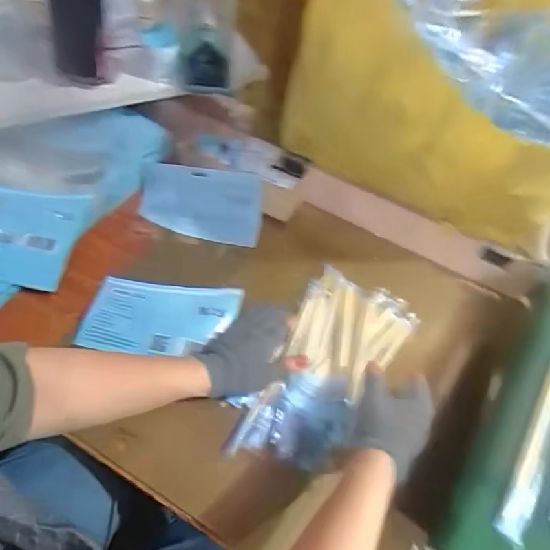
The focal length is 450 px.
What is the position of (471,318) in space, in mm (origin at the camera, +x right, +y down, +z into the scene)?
(303, 68, 707)

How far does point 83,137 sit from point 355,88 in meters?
0.40

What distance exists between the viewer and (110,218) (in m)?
0.69

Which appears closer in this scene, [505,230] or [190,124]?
[505,230]

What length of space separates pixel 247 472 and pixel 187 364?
143mm

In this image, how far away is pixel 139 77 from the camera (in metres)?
0.71

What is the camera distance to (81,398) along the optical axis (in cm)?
39.2

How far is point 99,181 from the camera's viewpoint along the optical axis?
689mm

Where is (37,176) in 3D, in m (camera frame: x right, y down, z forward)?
(-0.365, -0.150, 0.682)

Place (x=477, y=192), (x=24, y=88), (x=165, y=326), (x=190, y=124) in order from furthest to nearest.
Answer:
1. (x=190, y=124)
2. (x=24, y=88)
3. (x=165, y=326)
4. (x=477, y=192)

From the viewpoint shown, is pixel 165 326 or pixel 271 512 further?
pixel 165 326

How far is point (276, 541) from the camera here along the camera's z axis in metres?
0.46

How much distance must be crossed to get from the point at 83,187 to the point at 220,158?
217 millimetres

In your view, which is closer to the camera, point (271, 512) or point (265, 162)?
point (271, 512)

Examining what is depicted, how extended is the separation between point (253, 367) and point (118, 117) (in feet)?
1.46

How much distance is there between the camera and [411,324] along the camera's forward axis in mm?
631

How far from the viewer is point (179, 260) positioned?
69.2 centimetres

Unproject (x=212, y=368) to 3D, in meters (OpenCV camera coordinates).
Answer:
(-0.077, 0.115, 0.541)

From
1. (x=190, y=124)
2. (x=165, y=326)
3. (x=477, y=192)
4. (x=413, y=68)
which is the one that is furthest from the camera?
(x=190, y=124)

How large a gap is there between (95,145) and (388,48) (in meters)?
0.44

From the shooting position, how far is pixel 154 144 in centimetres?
71.0

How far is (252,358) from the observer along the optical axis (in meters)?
0.54

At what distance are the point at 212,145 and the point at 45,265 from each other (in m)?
0.32
